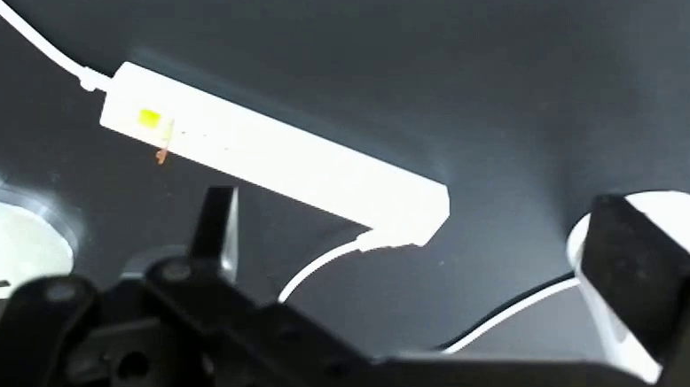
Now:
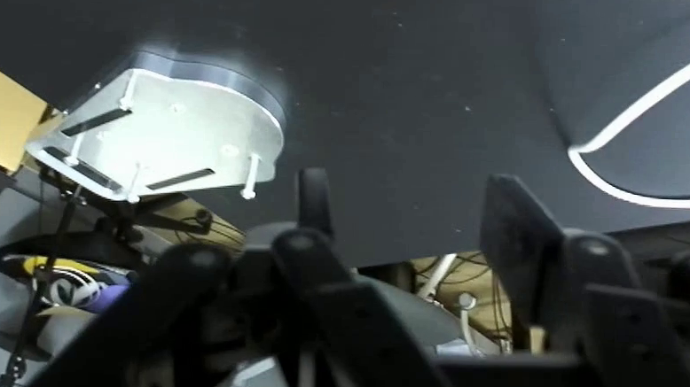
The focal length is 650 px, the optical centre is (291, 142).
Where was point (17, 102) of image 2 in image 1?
out of view
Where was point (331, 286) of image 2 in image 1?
on the gripper
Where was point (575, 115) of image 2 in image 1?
[283, 282]
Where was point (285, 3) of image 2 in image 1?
[90, 164]
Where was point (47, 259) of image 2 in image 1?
out of view
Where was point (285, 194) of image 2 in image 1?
hidden
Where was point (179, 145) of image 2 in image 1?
out of view
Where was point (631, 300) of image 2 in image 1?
on the gripper
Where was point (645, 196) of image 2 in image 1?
hidden
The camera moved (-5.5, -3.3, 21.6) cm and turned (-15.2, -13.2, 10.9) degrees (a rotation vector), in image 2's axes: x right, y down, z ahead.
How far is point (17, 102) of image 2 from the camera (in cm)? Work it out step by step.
Match in image 1: out of view, so can't triangulate
Depth by eye ~ 134.1 cm
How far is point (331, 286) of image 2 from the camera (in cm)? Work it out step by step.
Match in image 1: it moves with the camera, so can't triangulate
Depth by eye ~ 10.4 cm
